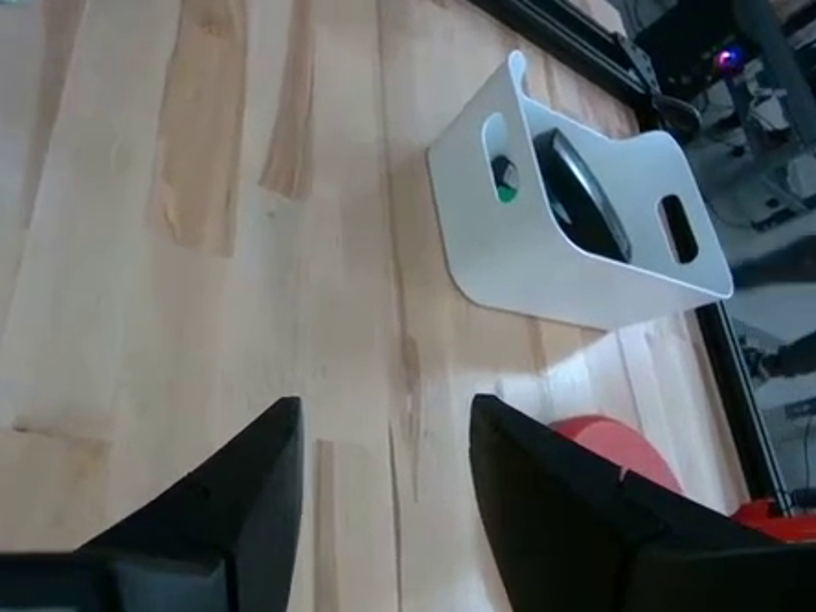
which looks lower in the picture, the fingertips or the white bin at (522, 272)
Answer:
In the picture, the fingertips appear lower than the white bin at (522, 272).
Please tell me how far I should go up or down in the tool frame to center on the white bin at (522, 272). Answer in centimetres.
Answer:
Move the gripper 3.4 cm down.
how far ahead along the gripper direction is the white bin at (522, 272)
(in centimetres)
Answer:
Roughly 23.2 cm.
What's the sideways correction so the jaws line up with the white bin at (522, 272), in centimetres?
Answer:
From here, 9.1 cm to the right.
